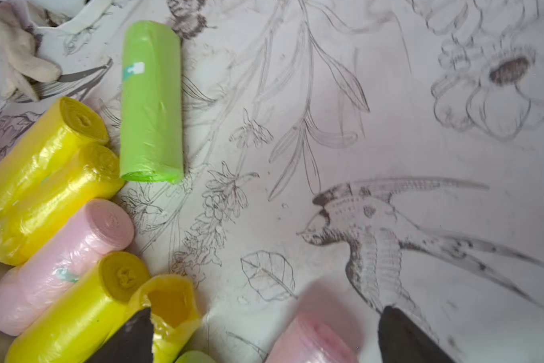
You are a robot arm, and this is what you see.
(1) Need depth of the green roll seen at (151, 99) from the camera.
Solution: Roughly 22.4 cm from the viewpoint.
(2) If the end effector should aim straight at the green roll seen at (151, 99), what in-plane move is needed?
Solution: Shift 9.7 cm to the left and 3.9 cm up.
